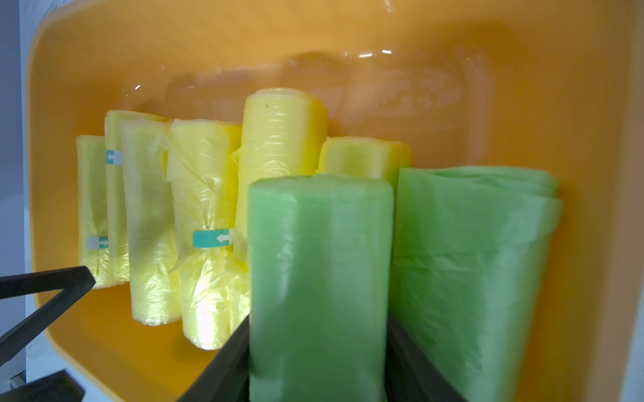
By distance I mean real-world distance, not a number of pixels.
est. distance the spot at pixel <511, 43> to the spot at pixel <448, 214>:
84 millimetres
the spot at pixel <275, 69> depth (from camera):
172 millimetres
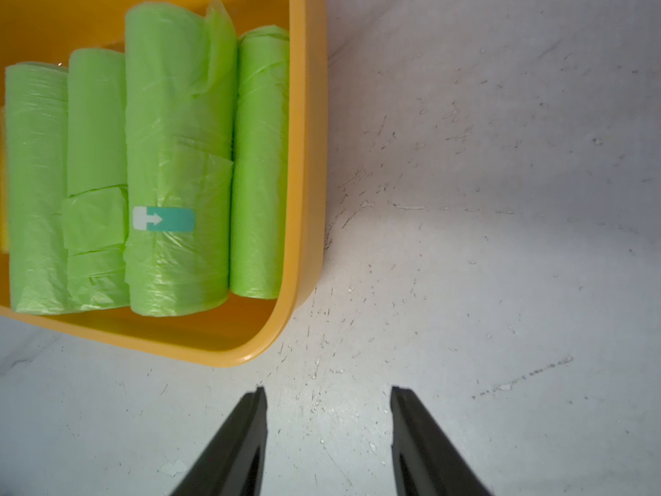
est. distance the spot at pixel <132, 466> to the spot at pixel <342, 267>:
282 millimetres
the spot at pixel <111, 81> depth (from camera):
148 millimetres
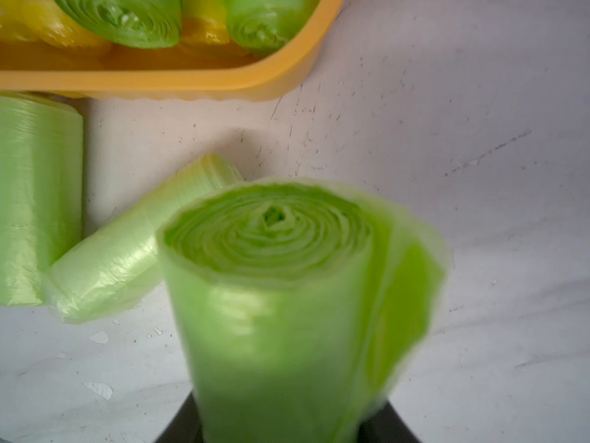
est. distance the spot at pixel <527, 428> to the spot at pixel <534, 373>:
38 millimetres
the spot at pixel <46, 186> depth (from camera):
160 millimetres
